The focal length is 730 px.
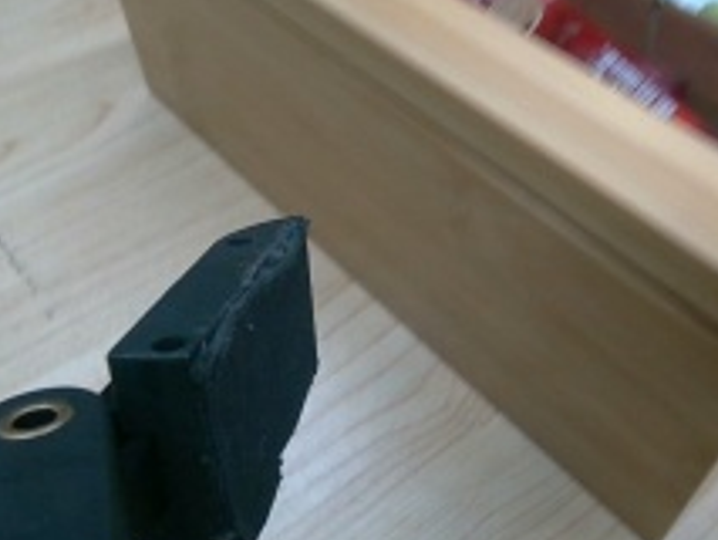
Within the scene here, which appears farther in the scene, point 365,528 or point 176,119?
point 176,119

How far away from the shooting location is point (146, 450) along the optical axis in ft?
0.249

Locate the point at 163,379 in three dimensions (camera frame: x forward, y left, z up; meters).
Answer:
(0.074, 0.018, -0.011)

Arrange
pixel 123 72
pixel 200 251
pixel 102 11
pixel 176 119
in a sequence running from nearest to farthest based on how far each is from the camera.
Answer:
pixel 200 251 < pixel 176 119 < pixel 123 72 < pixel 102 11

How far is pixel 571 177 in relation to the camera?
119 mm

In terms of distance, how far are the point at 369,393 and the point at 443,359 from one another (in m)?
0.021

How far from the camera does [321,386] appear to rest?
0.194 meters

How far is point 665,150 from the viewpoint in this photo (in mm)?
120

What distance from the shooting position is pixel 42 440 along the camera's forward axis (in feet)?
0.232

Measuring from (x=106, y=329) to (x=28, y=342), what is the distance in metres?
0.019

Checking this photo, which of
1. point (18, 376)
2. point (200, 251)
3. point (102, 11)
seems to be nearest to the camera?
point (18, 376)

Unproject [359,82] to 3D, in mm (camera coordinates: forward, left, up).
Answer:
(158, -1, 39)

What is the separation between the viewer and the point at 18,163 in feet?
0.847

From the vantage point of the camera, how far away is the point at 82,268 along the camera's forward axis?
226 mm

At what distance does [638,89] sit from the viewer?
175mm

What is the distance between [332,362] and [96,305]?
68 millimetres

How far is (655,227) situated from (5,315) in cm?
17.8

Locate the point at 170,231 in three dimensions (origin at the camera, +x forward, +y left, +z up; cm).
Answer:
(23.4, 5.5, 1.1)

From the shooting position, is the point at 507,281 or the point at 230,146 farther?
the point at 230,146

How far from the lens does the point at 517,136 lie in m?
0.126

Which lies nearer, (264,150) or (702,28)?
(702,28)

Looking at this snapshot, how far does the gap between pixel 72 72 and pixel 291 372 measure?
232 millimetres

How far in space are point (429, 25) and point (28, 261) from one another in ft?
0.469
